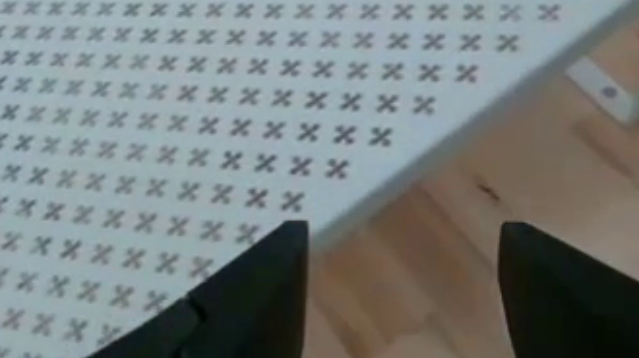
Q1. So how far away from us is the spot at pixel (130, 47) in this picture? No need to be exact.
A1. approx. 23 cm

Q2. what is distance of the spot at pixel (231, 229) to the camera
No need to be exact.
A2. approx. 19 cm

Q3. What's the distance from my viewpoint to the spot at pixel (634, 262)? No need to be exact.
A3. approx. 28 cm

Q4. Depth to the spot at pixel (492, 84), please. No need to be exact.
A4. approx. 18 cm

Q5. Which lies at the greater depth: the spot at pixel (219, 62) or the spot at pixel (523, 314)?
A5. the spot at pixel (219, 62)

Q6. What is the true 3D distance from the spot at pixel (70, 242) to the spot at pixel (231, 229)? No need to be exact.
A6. approx. 5 cm

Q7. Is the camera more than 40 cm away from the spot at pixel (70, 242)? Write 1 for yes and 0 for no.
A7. 0

